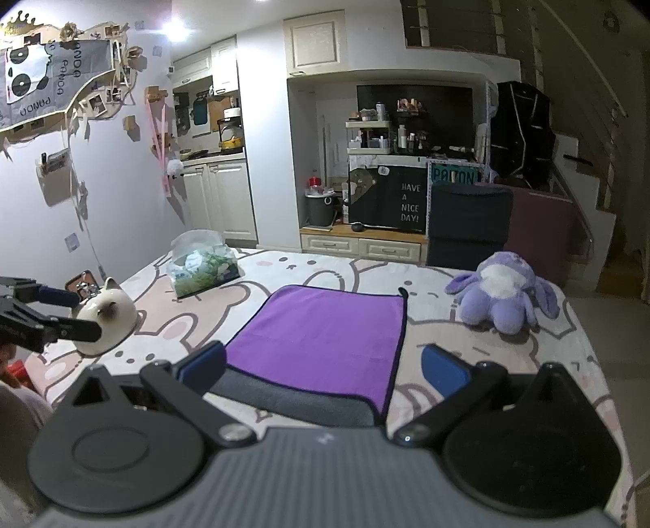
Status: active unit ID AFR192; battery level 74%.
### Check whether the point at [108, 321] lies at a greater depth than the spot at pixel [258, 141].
no

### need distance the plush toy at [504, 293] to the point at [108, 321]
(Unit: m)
Roughly 0.79 m in a straight line.

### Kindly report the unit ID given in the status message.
The unit ID is AFR192.

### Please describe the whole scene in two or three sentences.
A table covered with a cartoon animal print stands in an indoor room, holding a folded cloth, a stuffed toy, a clear plastic container and a pale rounded object. Dark gripper parts occupy the foreground. Behind the table are pale cabinets, shelves with bottles, a small blackboard and a staircase.

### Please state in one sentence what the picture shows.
The picture shows a robot's or hand-held gripper's view of a table covered with a cartoon animal cloth, on which several items rest, with a kitchen area and a staircase in the background.

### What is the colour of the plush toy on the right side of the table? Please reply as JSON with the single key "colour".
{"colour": "purple"}

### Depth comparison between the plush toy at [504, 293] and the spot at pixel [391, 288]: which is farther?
The spot at pixel [391, 288], I'd say.

